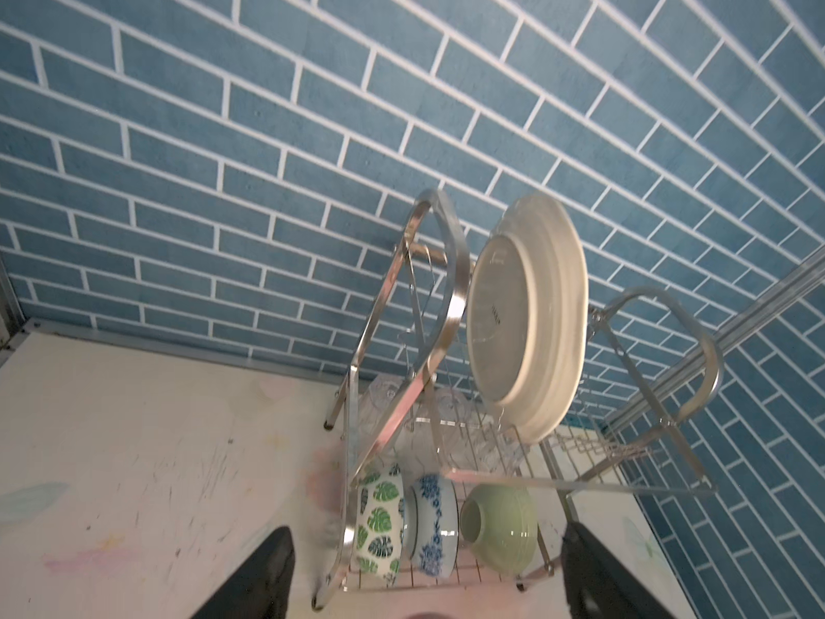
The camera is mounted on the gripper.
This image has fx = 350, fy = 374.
In image coordinates, the blue-patterned bowl @ column 433, row 495 lies on the following side of the gripper: right.
On the horizontal axis of the image, the pale green bowl @ column 498, row 521 is positioned relative to the gripper on the right.
